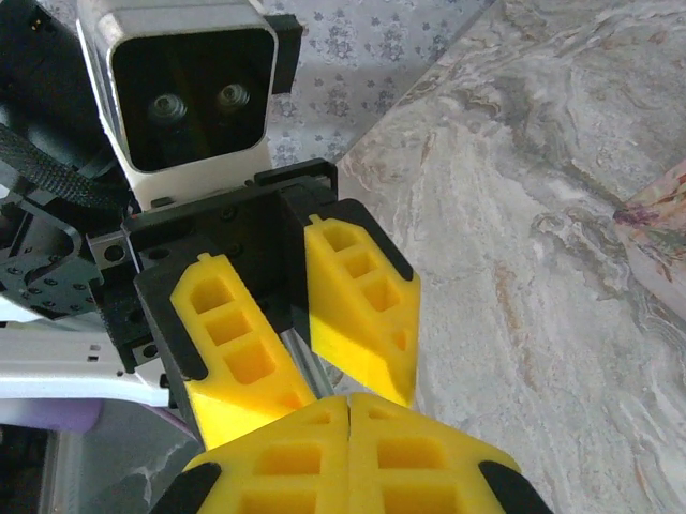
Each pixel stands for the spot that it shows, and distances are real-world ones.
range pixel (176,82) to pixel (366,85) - 591 mm
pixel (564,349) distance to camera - 336 mm
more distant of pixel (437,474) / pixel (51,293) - pixel (51,293)
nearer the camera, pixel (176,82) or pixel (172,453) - pixel (176,82)
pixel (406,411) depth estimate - 81 mm
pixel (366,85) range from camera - 650 mm
